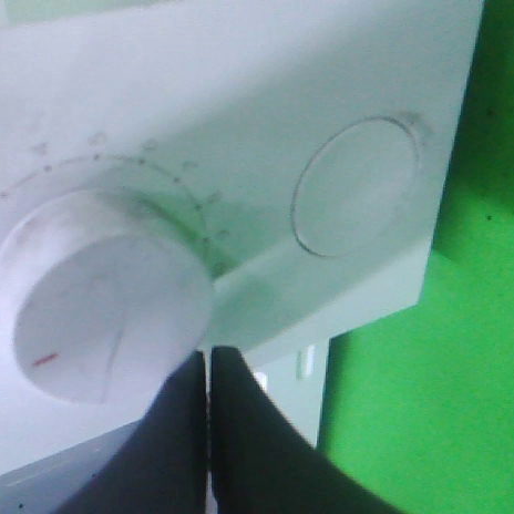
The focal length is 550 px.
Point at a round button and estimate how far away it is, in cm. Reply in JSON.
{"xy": [103, 296], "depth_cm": 9.0}
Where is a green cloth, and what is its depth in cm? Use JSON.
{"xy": [435, 404], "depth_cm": 18.1}
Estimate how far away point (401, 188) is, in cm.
12.6
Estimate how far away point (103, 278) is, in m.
0.09
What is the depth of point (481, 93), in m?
0.14
